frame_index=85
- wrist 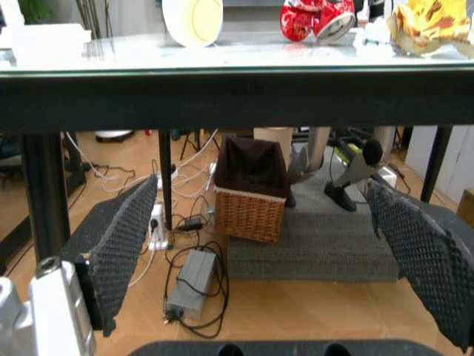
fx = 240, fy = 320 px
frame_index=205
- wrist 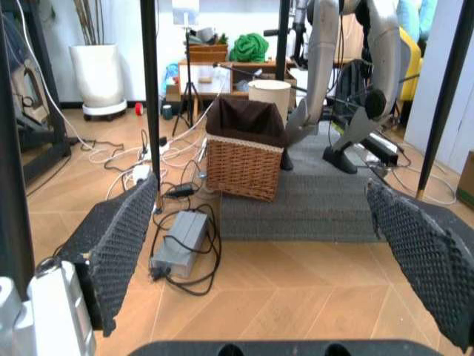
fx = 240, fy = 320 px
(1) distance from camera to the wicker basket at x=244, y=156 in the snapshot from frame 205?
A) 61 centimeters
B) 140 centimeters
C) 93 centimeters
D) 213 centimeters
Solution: C
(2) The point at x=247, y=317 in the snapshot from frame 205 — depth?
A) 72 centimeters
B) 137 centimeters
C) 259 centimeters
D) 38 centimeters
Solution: A
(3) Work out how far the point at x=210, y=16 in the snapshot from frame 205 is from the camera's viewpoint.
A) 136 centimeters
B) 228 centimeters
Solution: B
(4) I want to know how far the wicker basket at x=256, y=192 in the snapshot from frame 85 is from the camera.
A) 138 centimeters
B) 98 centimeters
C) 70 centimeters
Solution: B
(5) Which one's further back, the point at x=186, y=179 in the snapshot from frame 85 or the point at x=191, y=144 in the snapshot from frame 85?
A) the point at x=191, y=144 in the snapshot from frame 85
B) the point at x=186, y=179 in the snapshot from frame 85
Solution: A
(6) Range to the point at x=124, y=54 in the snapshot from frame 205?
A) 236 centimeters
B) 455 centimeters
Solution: A
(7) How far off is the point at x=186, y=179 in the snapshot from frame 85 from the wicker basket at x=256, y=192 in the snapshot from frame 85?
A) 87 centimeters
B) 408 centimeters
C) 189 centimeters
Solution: A
